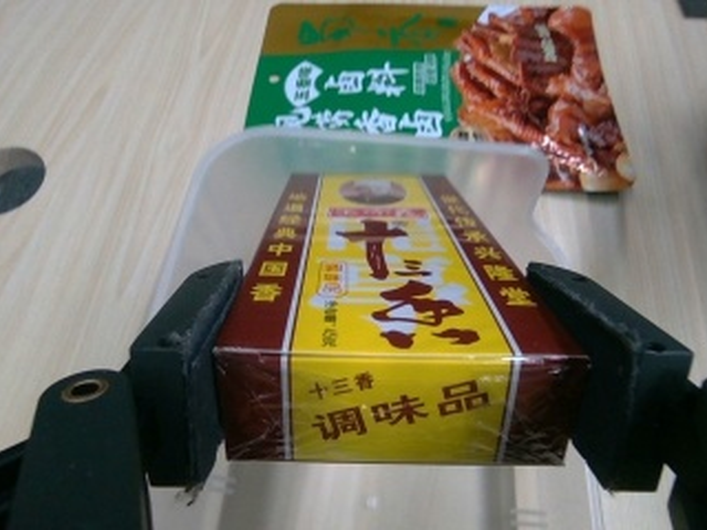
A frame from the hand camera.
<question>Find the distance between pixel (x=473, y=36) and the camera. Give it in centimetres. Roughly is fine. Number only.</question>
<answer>33</answer>
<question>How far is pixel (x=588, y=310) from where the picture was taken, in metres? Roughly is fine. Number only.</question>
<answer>0.08</answer>
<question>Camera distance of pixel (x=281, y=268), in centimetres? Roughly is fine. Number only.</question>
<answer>10</answer>
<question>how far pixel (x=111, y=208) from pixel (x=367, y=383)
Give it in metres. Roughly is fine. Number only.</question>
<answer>0.24</answer>
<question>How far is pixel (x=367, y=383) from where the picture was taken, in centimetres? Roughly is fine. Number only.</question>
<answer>7</answer>
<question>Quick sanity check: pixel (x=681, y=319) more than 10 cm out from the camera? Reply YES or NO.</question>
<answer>YES</answer>
